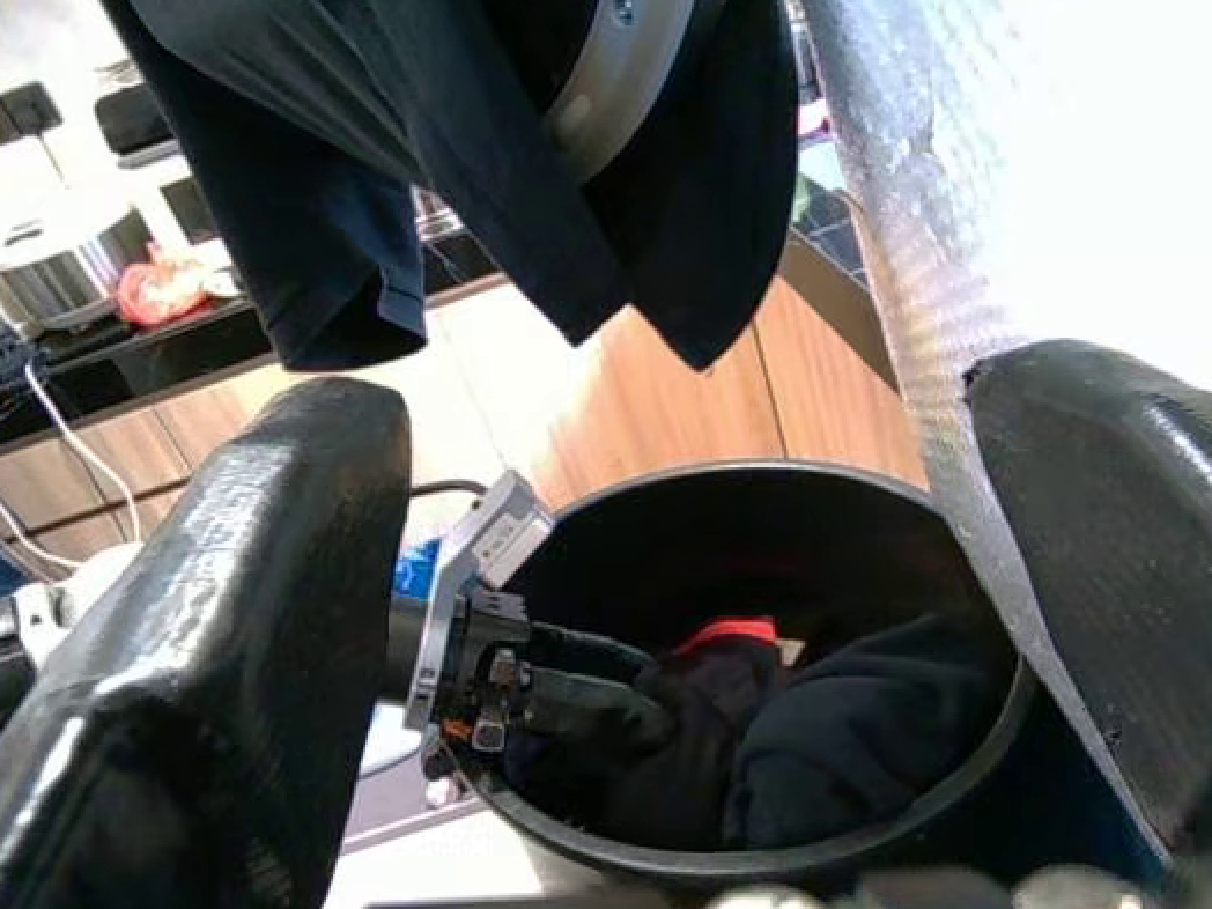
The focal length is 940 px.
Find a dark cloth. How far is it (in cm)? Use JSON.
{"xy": [884, 715], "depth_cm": 37.1}
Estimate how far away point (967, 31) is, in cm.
22.8
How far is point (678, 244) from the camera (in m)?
0.408
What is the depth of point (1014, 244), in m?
0.225
